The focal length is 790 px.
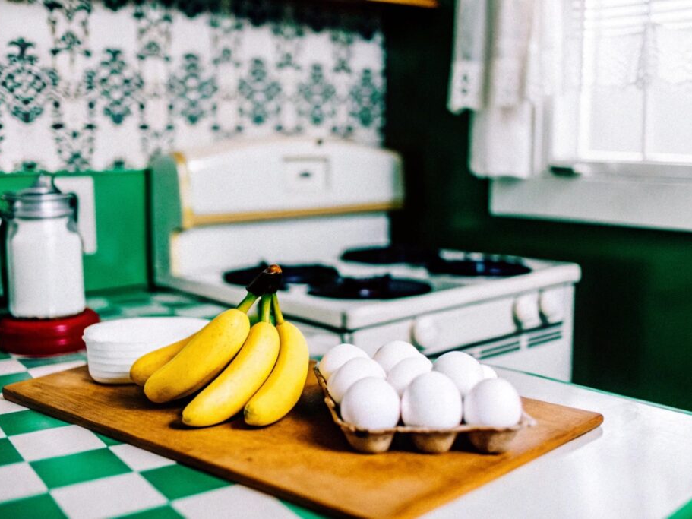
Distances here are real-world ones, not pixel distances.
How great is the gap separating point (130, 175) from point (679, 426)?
4.57 ft

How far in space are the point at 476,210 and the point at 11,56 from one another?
1.32 meters

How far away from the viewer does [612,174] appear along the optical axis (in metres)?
2.04

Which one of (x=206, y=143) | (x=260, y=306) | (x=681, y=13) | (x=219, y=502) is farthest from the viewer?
(x=206, y=143)

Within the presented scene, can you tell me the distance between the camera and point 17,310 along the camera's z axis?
142 centimetres

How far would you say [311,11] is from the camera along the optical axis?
229cm

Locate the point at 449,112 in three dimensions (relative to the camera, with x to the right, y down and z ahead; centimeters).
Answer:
(31, -44, 237)

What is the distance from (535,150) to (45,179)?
4.19 feet

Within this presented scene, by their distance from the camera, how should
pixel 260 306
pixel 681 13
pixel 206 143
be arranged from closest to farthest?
pixel 260 306 < pixel 681 13 < pixel 206 143

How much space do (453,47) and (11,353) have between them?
1461mm

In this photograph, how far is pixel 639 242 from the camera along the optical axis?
6.51 ft

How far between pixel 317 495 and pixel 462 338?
3.30 ft

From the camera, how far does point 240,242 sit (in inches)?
80.5

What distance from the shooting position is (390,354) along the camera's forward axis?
0.98 m

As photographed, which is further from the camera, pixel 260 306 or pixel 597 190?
pixel 597 190

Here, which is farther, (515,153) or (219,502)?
(515,153)

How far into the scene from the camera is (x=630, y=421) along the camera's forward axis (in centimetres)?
100

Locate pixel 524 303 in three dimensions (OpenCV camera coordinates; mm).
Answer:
(412, 102, 1832)

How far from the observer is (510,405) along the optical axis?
83 centimetres

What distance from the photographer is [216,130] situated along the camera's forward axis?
2.11 metres

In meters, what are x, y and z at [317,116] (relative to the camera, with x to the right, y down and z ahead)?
(-0.08, -0.42, 2.36)

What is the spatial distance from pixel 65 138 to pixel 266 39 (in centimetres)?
65

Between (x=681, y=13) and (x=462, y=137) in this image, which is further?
(x=462, y=137)
